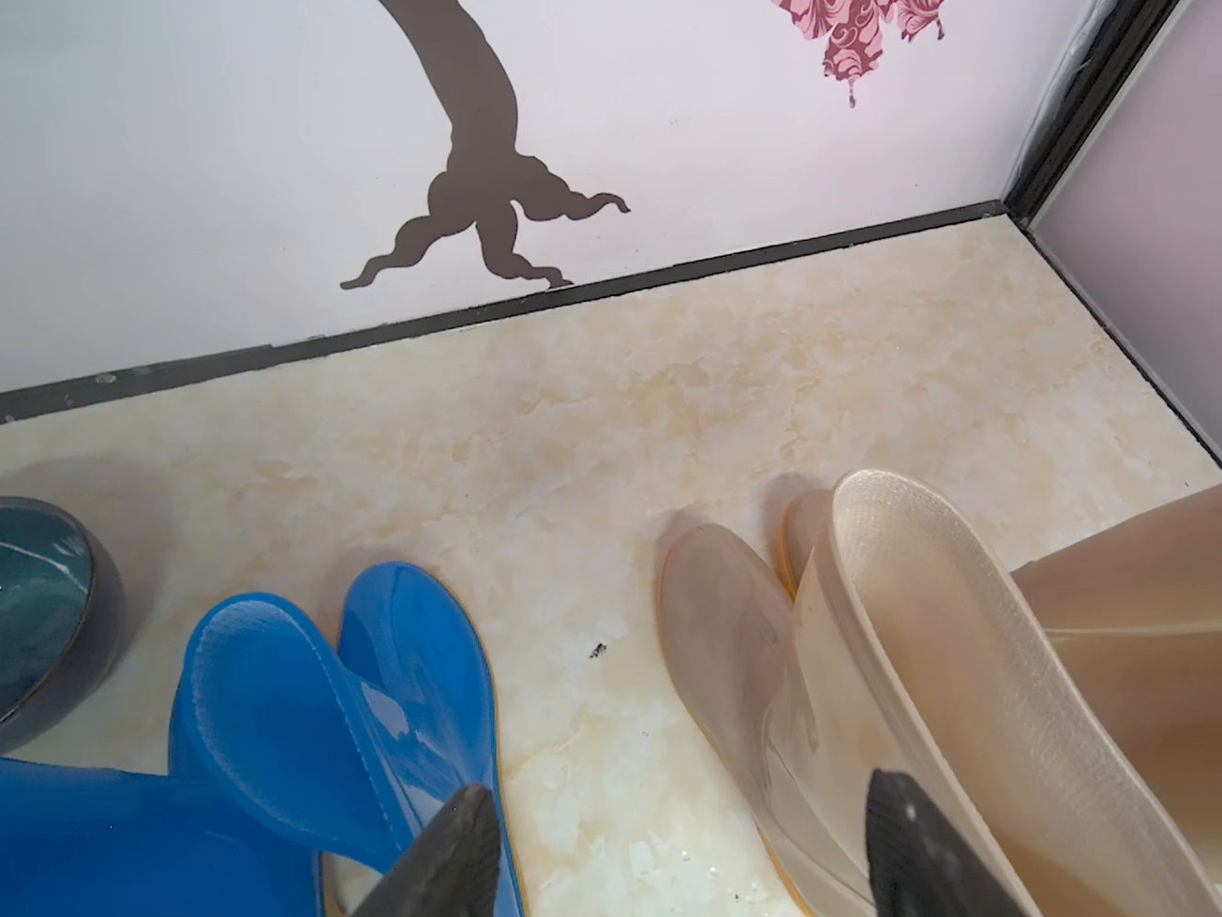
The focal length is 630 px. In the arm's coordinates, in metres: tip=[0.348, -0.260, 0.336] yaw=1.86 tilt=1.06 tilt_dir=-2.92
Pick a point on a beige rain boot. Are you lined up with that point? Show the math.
Beige rain boot: pixel (995, 716)
Going straight down, the gripper lands at: (613, 887)
Offset right in the picture ≈ 0.110 m
Offset up in the picture ≈ 0.036 m
Picture right, in the arm's axes = (cos(yaw), sin(yaw)) = (cos(1.86), sin(1.86)) = (-0.285, 0.958)
Picture up, in the arm's axes = (-sin(yaw), cos(yaw)) = (-0.958, -0.285)
Move = offset right · picture right + offset up · picture up = 0.110 · (-0.285, 0.958) + 0.036 · (-0.958, -0.285) = (-0.066, 0.095) m
Goal = tip + move = (0.348, -0.260) + (-0.066, 0.095) = (0.282, -0.165) m
Length of the move = √((-0.066)² + 0.095²) = 0.116 m
Lined up (within 0.02 m)? 0.116 ≥ 0.02, so no
